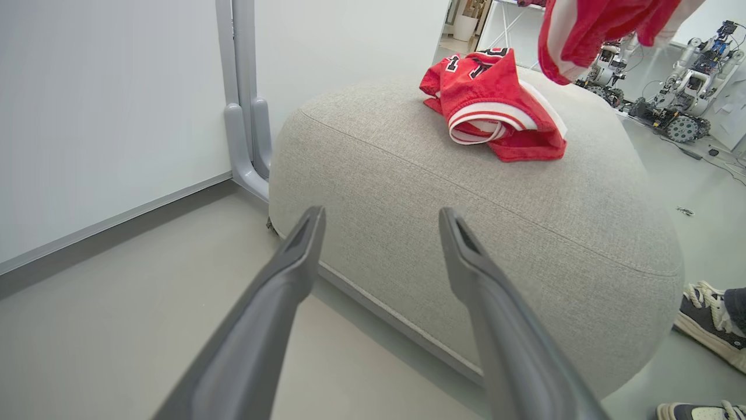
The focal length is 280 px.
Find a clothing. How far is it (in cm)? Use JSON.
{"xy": [496, 111], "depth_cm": 29.9}
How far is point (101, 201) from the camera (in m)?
0.466
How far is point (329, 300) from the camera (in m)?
0.537
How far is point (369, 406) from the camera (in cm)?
41.0
